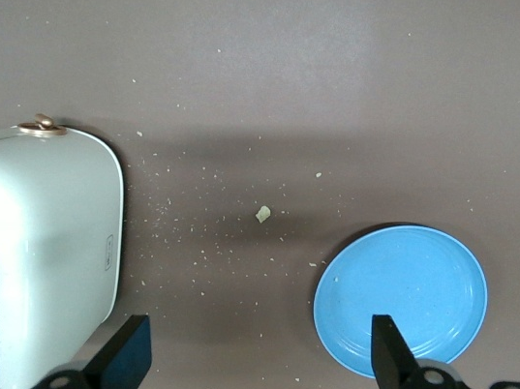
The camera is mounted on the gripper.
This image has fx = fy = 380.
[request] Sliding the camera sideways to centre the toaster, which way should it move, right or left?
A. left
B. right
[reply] A.
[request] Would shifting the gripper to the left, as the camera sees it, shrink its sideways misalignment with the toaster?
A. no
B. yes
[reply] B.
